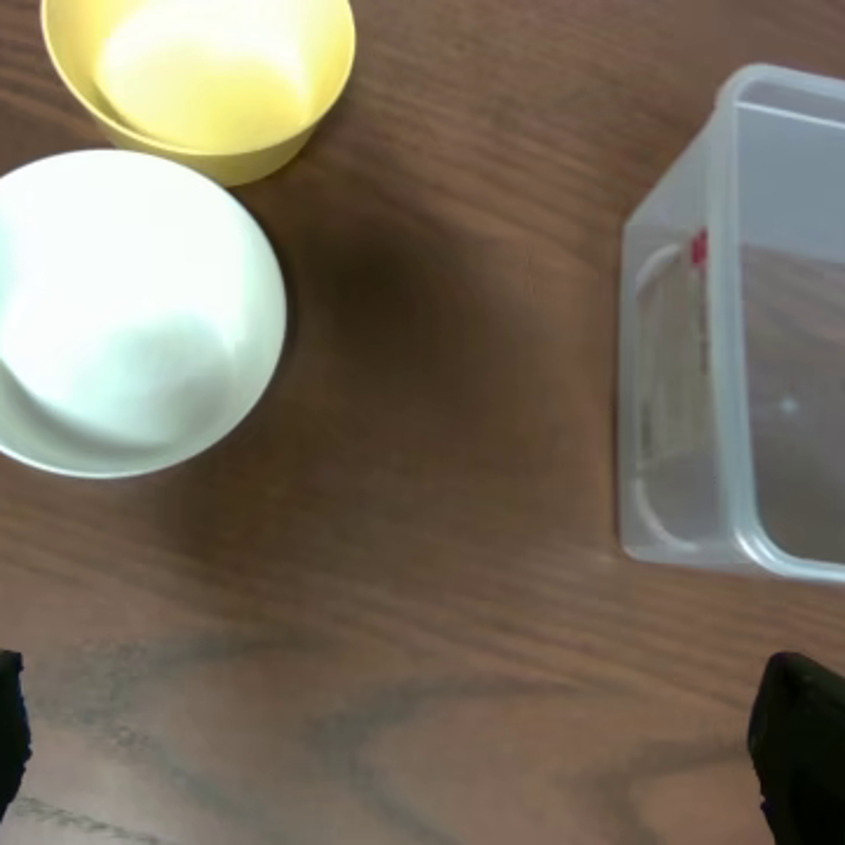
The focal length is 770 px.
Depth-wise, along the approach, the white cup at (104,292) lies in front of the fingers by 22.3 centimeters.
Measured at the fingertips, my distance to the yellow cup at (210,78) is 31.7 centimeters.
